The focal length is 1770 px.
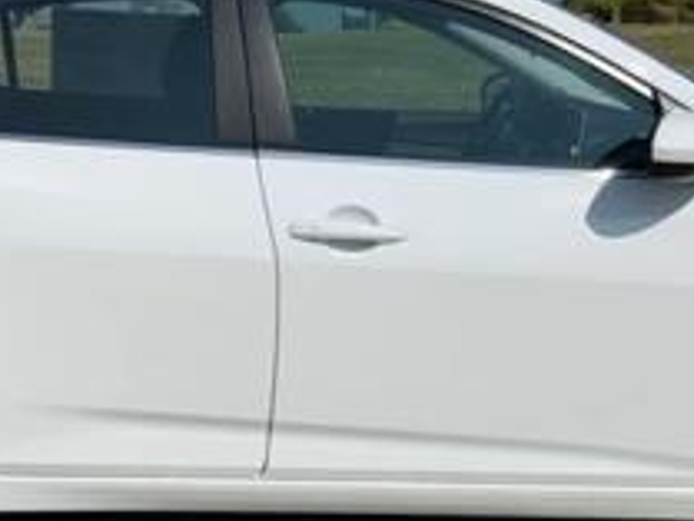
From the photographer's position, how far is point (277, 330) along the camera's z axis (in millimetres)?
4073

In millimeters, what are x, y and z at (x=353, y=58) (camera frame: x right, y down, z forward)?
(15, -479, 4228)

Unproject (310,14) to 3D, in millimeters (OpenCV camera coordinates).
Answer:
(-89, -590, 4291)

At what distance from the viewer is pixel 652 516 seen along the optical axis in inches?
170

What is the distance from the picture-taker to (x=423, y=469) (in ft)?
13.8

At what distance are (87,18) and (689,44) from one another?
41.8 meters

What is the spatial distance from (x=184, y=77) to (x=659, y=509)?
155 cm

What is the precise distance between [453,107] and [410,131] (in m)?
0.13

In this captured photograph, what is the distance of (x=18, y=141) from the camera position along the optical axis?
4.10 m

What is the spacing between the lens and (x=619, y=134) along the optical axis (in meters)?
4.23

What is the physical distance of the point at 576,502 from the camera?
423cm

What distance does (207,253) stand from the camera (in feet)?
13.2

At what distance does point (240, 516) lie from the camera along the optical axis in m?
5.05

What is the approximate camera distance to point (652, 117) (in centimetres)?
422

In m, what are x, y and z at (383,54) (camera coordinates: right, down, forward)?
(0.09, -0.50, 4.31)
